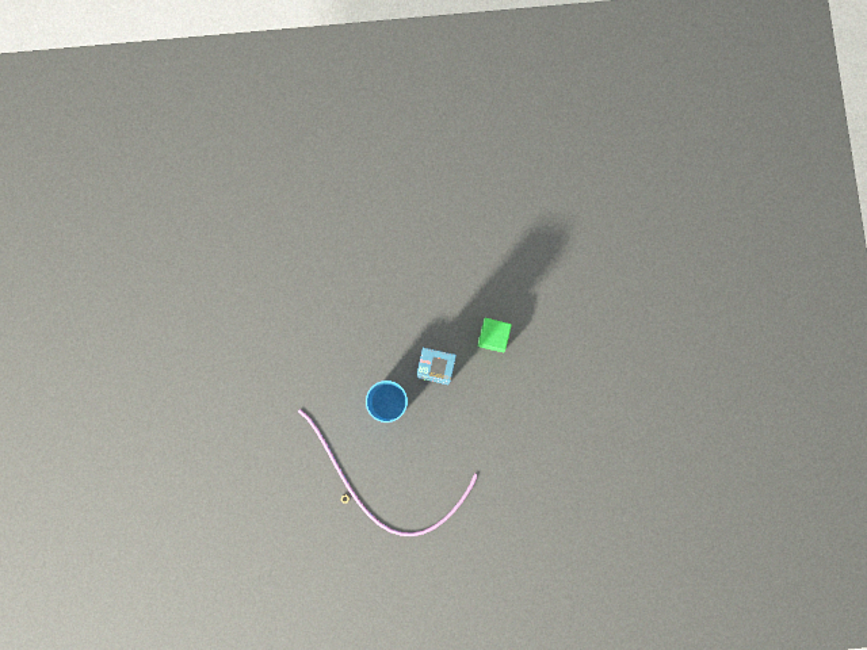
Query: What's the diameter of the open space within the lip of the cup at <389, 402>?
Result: 1.9 in
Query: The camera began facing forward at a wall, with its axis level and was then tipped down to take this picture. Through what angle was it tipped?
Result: 84 degrees
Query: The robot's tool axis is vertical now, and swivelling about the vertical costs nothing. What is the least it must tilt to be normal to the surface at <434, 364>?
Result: 0 degrees
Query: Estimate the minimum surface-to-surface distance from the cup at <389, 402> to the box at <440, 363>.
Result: 0.9 in
